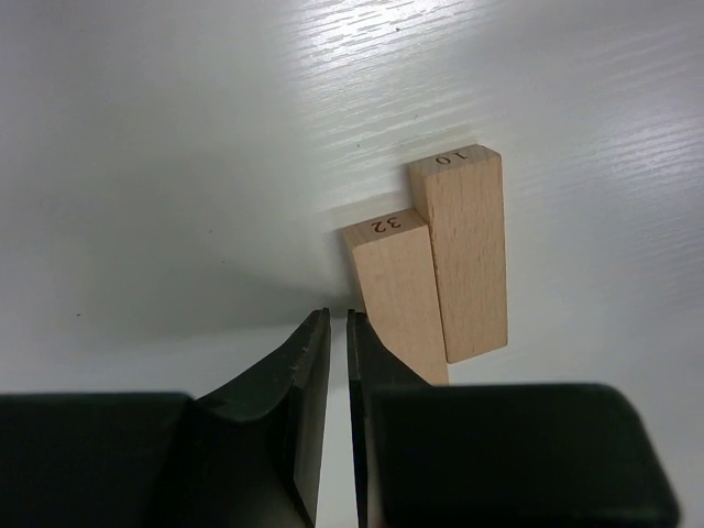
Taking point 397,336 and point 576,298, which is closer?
point 397,336

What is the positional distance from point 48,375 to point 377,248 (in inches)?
4.59

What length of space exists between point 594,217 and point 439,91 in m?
0.079

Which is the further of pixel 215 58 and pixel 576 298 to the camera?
pixel 576 298

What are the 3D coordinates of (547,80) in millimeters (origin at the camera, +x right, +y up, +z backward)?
(58, 56, -130)

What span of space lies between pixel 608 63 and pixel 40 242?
0.176m

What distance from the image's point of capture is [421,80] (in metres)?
0.122

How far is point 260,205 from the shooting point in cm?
12.9

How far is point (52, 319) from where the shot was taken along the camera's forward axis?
13.2 centimetres

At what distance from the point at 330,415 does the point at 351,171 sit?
10.2 centimetres

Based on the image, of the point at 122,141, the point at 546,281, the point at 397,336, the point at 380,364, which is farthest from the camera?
the point at 546,281

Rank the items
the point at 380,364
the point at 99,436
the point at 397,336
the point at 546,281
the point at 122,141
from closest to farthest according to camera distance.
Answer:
1. the point at 99,436
2. the point at 380,364
3. the point at 122,141
4. the point at 397,336
5. the point at 546,281

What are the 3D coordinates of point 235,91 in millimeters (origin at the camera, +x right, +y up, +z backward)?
(-32, 46, -113)

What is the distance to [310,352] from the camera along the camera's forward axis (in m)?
0.104

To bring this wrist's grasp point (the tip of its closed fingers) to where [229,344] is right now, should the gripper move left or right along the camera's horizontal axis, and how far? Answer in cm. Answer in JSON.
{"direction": "left", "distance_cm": 3.8}

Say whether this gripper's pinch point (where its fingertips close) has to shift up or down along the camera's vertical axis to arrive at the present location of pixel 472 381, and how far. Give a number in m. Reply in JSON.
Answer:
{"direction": "down", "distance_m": 0.032}

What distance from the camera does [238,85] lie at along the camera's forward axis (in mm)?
113

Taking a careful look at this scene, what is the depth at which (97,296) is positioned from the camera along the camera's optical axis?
13.2 cm

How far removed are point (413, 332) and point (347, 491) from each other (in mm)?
104

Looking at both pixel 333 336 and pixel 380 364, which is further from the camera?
pixel 333 336

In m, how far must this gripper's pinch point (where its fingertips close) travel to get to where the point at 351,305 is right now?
0.008

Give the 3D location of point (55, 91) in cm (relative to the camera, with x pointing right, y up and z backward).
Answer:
(-7.4, 4.2, -10.5)

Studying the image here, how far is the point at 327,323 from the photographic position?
0.142 metres

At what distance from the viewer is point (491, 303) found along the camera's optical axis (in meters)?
0.150

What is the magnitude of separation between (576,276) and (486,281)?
5.0 centimetres

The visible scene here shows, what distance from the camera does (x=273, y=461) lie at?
0.209 ft

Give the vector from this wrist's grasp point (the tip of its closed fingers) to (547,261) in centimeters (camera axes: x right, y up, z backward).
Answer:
(7.9, 2.0, -1.4)
